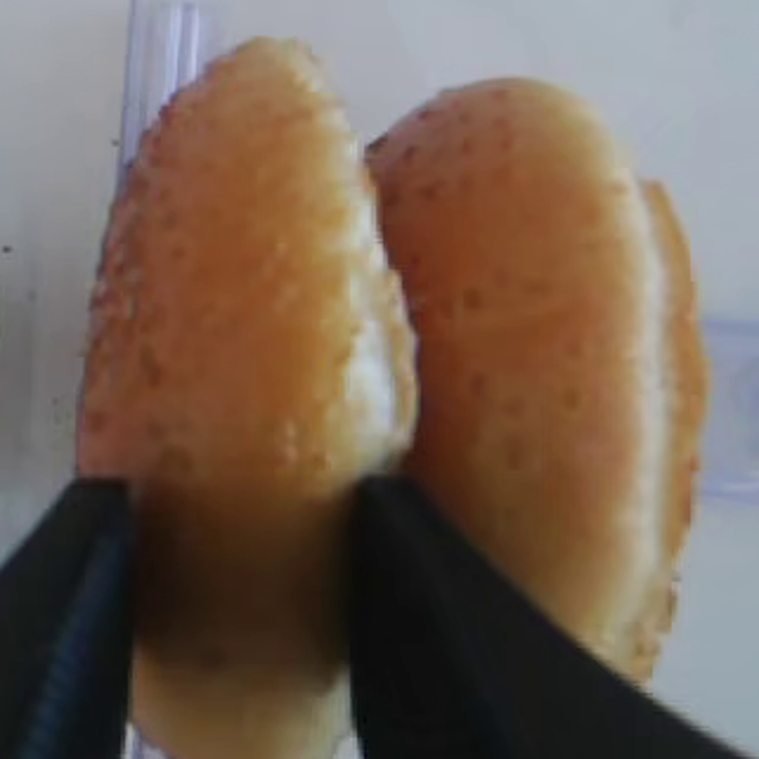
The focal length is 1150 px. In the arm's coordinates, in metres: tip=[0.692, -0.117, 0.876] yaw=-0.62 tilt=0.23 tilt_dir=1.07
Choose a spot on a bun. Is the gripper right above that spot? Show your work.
Bun: pixel (249, 374)
Going straight down, the gripper lands at: (239, 557)
Error right in the image ≈ 0.002 m
Error up in the image ≈ 0.022 m
Image right, in the arm's axes = (cos(yaw), sin(yaw)) = (cos(-0.62), sin(-0.62)) = (0.814, -0.581)
Image up, in the arm's axes = (-sin(yaw), cos(yaw)) = (0.581, 0.814)
Move = error right · image right + error up · image up = 0.002 · (0.814, -0.581) + 0.022 · (0.581, 0.814) = (0.014, 0.017) m
Goal = tip + move = (0.692, -0.117) + (0.014, 0.017) = (0.706, -0.100) m
Distance to move = √(0.014² + 0.017²) = 0.022 m
Lined up (within 0.02 m)? 0.022 ≥ 0.02, so no
